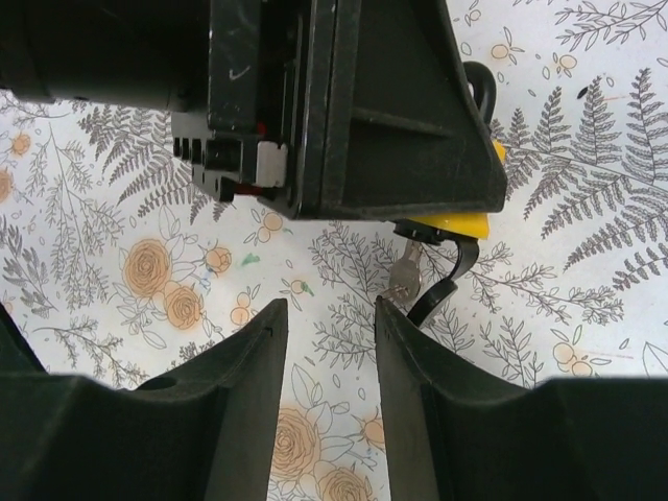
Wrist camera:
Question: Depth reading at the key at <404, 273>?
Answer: 21.7 cm

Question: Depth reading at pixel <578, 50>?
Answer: 20.3 cm

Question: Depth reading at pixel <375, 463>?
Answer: 21.3 cm

